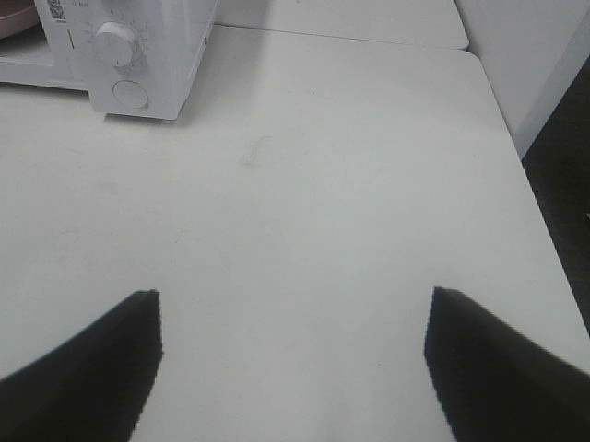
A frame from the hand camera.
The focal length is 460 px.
- Is the microwave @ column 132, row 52 leftward or rightward of the gripper?
1: left 2: right
- 1: left
- Is the round button @ column 132, row 96 leftward or rightward of the gripper?
1: left 2: right
- 1: left
- How far ahead, along the approach direction, is the microwave from the gripper fingers?
1: 6.7 in 2: 13.7 in 3: 27.8 in 4: 3.3 in
- 2: 13.7 in
- What is the distance between the camera and the round button @ column 132, row 96?
1: 12.6 in 2: 18.8 in 3: 28.0 in
- 2: 18.8 in
- How far vertically does the microwave sit from the gripper's forward line, in the gripper's own frame?
1: up: 2.0 in 2: down: 2.0 in
- 1: up: 2.0 in
